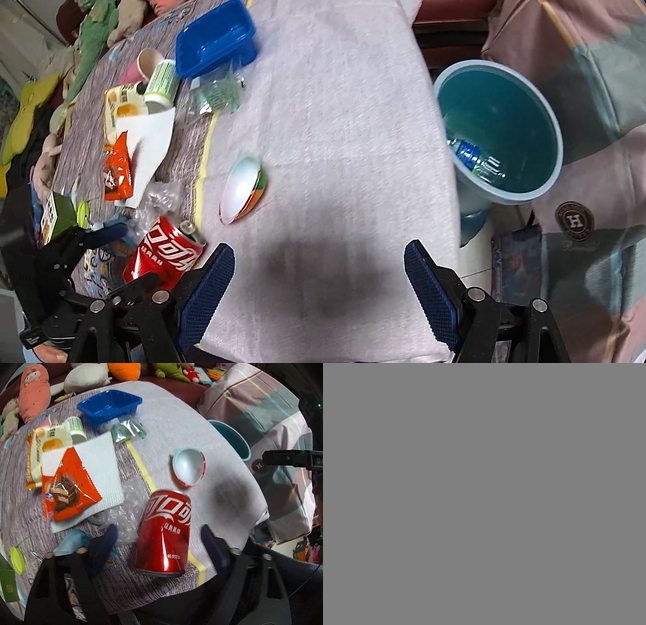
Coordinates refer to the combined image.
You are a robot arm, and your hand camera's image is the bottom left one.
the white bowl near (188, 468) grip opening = 5.3 cm.
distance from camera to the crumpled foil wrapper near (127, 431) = 21.1 cm.
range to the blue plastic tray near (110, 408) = 27.8 cm.
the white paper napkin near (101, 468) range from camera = 14.9 cm.
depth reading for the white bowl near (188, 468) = 21.4 cm.
